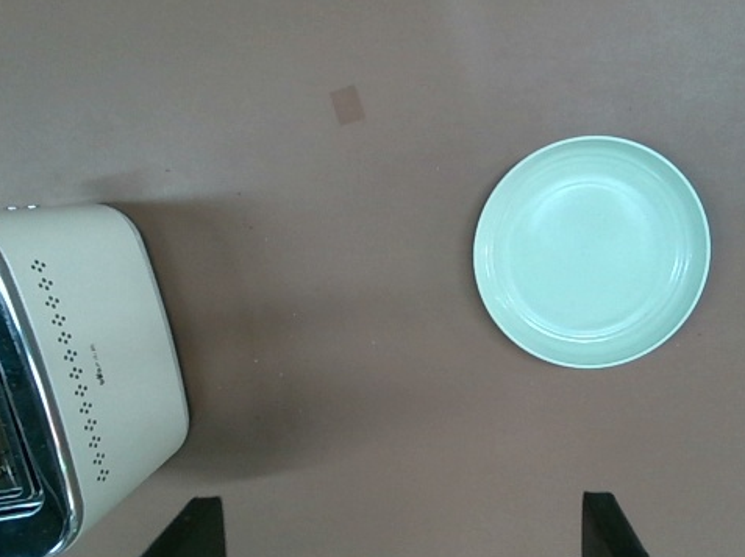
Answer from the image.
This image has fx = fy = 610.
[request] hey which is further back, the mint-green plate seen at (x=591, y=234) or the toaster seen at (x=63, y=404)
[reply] That would be the mint-green plate.
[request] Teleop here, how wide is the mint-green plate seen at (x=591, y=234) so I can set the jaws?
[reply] Something like 20.1 centimeters.
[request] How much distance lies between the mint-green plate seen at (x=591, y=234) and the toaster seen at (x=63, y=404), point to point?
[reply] Somewhere around 42.5 centimeters.
